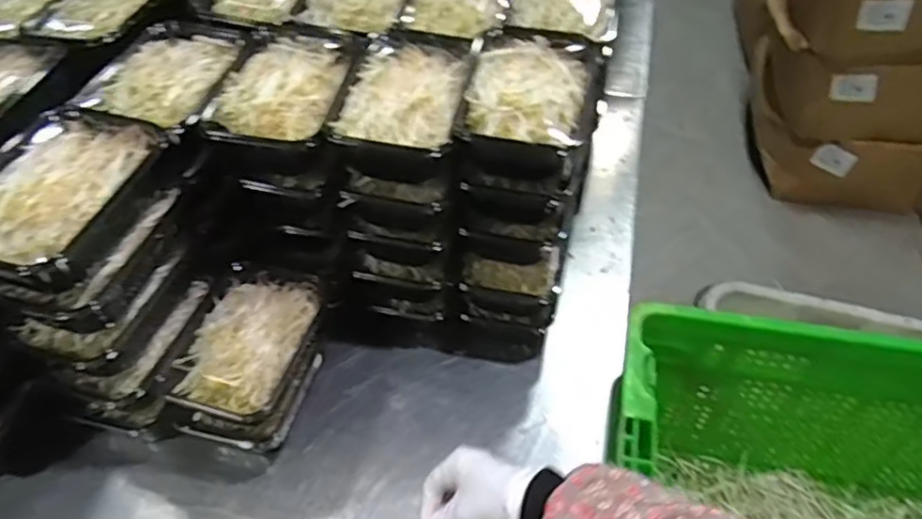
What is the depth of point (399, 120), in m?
0.644
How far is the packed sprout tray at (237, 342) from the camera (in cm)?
70.4
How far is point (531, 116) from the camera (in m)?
0.627
